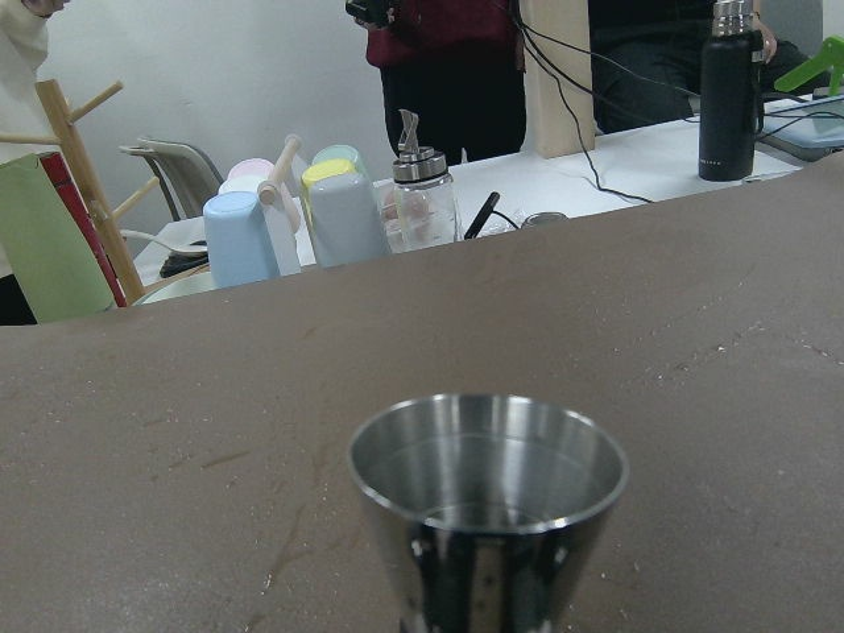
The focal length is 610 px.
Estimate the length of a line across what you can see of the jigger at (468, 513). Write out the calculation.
Actual span ~ 7.1 cm
Edges: (365, 513), (607, 513)
Apparent span = 607 - 365 = 242 px
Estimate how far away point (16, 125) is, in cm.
88.7
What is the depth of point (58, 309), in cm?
56.8
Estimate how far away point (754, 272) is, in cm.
39.5
